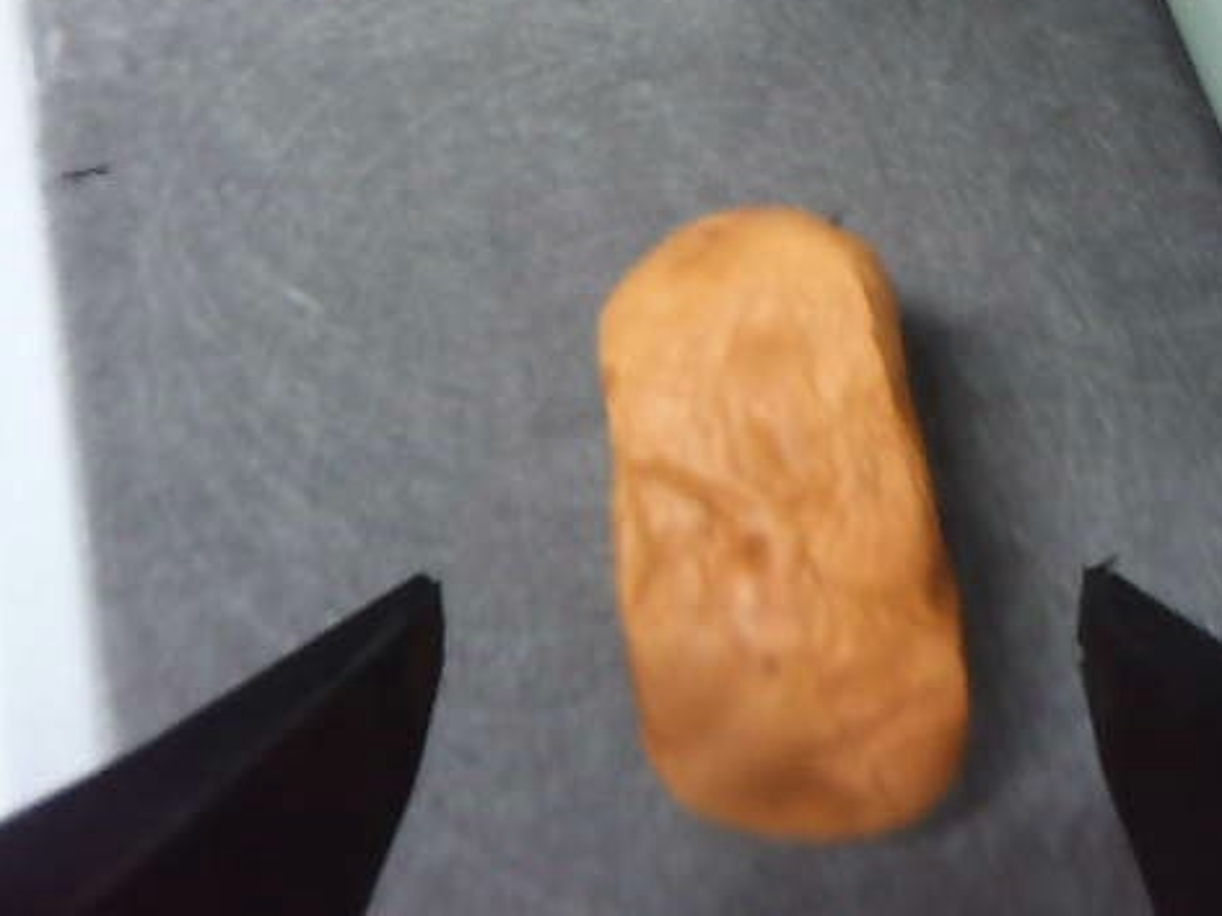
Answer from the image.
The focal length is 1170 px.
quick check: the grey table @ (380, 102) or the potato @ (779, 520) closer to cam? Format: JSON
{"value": "potato"}
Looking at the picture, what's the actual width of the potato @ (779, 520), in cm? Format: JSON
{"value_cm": 4.7}
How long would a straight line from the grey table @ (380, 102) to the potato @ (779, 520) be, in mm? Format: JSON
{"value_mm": 125}
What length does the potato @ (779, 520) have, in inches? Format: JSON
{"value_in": 3.7}
